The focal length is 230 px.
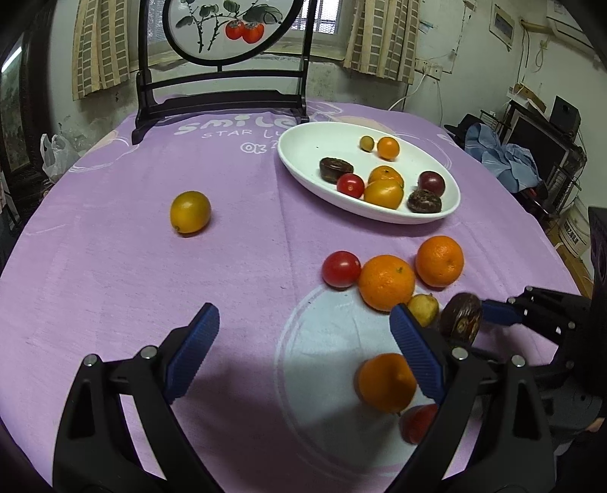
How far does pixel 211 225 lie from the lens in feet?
0.69

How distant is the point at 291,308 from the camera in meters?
0.16

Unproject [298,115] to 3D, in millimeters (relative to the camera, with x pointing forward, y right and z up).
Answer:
(424, -10, 254)

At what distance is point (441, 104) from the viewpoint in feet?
3.28

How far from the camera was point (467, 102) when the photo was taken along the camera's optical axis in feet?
3.16

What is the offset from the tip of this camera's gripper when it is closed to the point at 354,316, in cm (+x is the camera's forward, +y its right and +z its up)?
(3.3, 3.8, -2.1)

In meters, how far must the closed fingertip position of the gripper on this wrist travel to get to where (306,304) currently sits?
0.04

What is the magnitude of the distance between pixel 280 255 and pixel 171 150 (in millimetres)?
263

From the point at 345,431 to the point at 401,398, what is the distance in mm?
40

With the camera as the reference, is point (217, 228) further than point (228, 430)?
Yes

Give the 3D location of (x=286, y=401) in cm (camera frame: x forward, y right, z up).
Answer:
(11.6, -1.0, -9.7)

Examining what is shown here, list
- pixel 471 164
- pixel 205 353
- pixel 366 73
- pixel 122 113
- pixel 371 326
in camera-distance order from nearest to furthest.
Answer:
pixel 205 353
pixel 371 326
pixel 471 164
pixel 366 73
pixel 122 113

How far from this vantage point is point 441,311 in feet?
0.56

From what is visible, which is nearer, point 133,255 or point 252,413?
point 252,413

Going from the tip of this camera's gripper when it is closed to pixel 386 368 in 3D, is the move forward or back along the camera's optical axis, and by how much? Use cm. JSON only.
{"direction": "back", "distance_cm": 1.8}

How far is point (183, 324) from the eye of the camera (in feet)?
0.46

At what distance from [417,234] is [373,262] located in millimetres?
104

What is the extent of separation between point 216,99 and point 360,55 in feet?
2.23

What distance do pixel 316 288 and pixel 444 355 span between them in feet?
0.39

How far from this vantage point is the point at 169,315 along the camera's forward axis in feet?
0.47

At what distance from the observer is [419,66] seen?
839 millimetres

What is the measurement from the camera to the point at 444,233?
24.4 cm

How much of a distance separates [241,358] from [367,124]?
1.552 feet

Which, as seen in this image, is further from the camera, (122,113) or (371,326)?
(122,113)

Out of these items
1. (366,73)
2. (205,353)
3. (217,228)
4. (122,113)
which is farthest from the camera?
(122,113)

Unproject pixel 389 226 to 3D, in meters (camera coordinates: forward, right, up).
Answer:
(0.237, 0.092, 0.016)

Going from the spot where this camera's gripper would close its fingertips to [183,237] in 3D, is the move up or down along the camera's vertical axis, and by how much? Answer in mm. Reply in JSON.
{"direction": "up", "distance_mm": 38}
